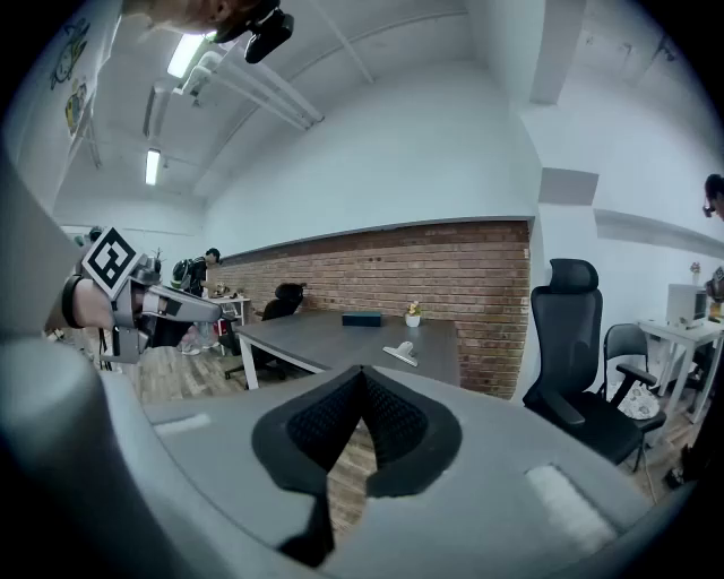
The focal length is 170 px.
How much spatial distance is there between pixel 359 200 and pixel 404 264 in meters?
0.597

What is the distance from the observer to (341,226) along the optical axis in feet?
4.358

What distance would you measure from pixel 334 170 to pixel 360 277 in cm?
99.0

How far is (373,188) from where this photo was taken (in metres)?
1.180

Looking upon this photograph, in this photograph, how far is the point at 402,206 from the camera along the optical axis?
108.6cm

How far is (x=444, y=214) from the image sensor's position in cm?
96.3

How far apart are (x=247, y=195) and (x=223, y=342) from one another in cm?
208.3

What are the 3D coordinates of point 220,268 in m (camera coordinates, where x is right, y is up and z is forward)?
(-2.974, 0.354, 2.992)

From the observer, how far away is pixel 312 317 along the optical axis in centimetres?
131.3

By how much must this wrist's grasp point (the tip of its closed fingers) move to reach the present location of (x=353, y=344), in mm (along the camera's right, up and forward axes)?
(-31, -218, 656)

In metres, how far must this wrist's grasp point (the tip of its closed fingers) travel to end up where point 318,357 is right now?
0.586

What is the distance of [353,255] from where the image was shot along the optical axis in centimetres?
143.6

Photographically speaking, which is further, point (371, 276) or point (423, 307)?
point (371, 276)

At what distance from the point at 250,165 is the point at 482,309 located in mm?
3476

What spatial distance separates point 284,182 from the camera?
5.504 feet

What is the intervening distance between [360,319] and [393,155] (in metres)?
1.207

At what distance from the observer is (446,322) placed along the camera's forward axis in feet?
3.422

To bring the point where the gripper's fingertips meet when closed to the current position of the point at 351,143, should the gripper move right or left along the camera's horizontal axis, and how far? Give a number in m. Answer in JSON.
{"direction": "left", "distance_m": 0.086}

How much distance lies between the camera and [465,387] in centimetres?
103.3

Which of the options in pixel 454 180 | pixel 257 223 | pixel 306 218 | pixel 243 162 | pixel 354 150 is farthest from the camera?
pixel 243 162

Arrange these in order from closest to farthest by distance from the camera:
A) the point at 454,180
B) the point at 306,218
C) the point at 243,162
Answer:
the point at 454,180 → the point at 306,218 → the point at 243,162

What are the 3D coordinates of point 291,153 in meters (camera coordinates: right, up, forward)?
(-0.826, 1.550, 1.632)

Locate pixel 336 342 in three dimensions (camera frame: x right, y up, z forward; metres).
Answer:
(-0.121, -0.271, 0.791)

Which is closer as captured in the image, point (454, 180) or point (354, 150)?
point (454, 180)

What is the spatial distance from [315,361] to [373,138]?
1611mm

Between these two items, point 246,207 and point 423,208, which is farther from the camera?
point 246,207

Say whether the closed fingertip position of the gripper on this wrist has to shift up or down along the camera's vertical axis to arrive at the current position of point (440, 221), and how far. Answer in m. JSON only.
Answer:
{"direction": "up", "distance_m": 0.466}
